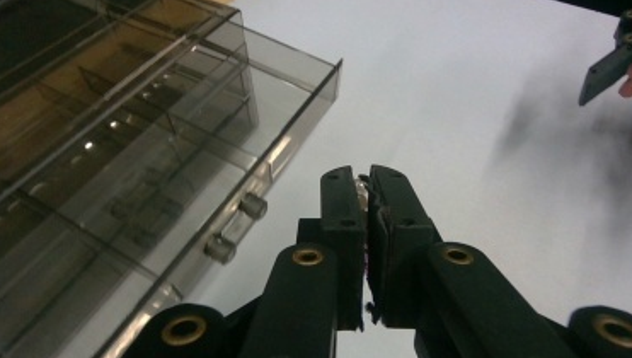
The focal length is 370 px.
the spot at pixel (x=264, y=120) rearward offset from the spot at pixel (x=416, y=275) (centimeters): 24.5
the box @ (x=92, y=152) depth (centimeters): 18.1
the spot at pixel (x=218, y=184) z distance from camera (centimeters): 28.4
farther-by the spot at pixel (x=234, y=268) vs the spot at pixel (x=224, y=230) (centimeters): 8.0
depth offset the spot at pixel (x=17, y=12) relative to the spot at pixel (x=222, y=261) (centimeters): 8.2
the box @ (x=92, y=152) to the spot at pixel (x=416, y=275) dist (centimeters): 16.9
